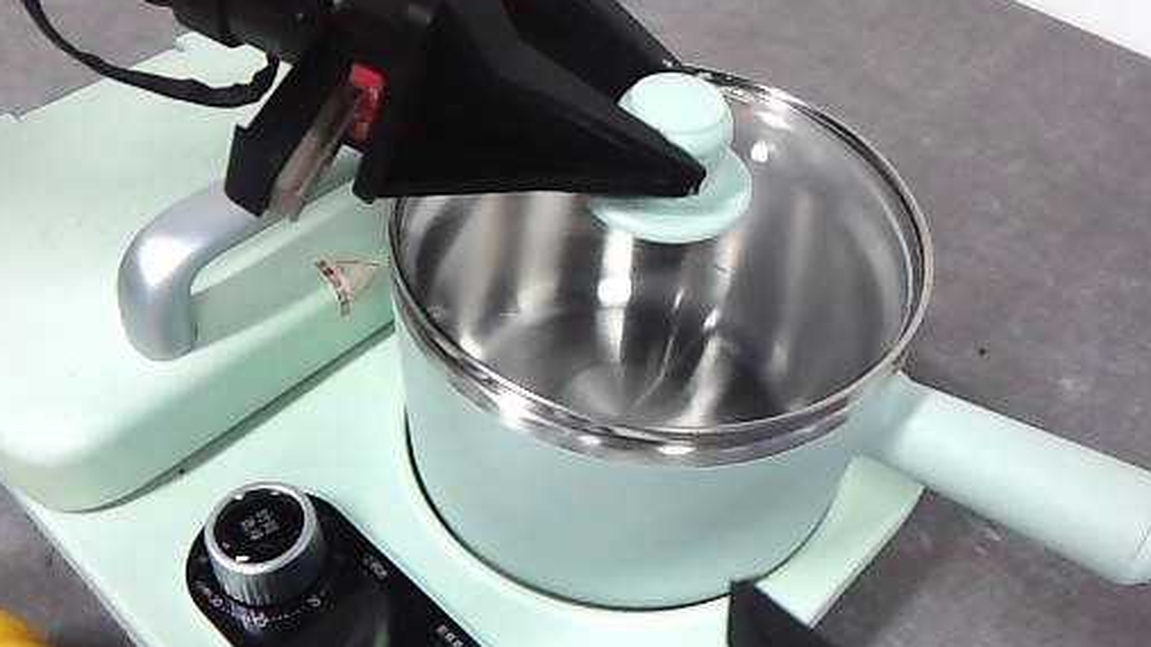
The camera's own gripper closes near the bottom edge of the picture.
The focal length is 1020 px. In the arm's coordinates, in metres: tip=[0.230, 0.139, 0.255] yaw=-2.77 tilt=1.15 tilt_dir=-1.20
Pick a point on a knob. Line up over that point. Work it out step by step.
Knob: pixel (677, 125)
Spot straight below the gripper: below the image
Error right in the image ~ 0.031 m
Error up in the image ~ 0.168 m
Image right, in the arm's axes = (cos(yaw), sin(yaw)) = (cos(-2.77), sin(-2.77)) = (-0.932, -0.363)
Image up, in the arm's axes = (-sin(yaw), cos(yaw)) = (0.363, -0.932)
Move = error right * image right + error up * image up = 0.031 * (-0.932, -0.363) + 0.168 * (0.363, -0.932) = (0.032, -0.168) m
Target = tip + move = (0.230, 0.139) + (0.032, -0.168) = (0.262, -0.029) m
Distance to move = sqrt(0.032**2 + (-0.168)**2) = 0.171 m
Already lined up (within 0.02 m)? 0.171 >= 0.02, so no
